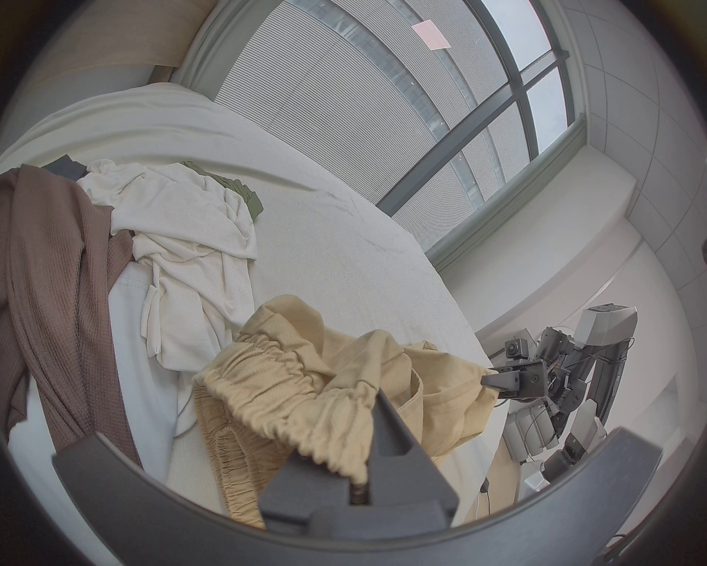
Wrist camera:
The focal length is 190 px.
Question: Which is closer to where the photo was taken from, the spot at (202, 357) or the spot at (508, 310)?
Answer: the spot at (202, 357)

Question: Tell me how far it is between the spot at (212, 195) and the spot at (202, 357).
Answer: around 7.9 in

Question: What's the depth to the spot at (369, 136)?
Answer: around 41.4 in

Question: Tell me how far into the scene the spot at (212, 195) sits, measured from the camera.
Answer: around 7.9 in

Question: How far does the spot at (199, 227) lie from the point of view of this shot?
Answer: around 6.2 in

